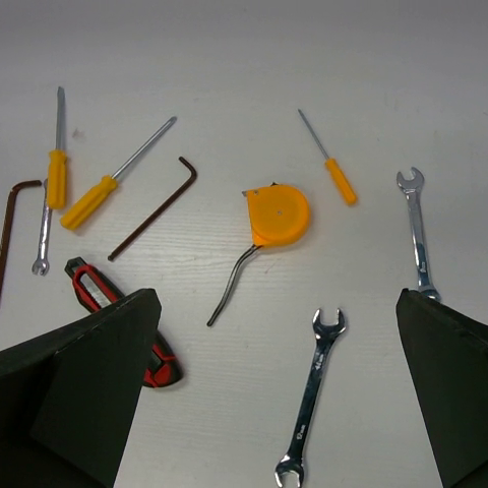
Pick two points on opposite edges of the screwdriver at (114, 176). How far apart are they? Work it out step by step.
Physical size ≈ 16.2 cm
Endpoints: (64, 227), (174, 117)
Size in pixels = sqrt((174 - 64)^2 + (227 - 117)^2) = 156 px
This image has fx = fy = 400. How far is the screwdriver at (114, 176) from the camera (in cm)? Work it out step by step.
Distance from the camera = focal length * physical size / size in pixels = 400 * 16.2 / 156 = 41.5 cm
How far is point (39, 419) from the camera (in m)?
0.077
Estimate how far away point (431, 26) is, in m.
0.427
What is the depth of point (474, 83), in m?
0.400
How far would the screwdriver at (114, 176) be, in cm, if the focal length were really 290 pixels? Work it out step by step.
Distance from the camera = focal length * physical size / size in pixels = 290 * 16.2 / 156 = 30.1 cm
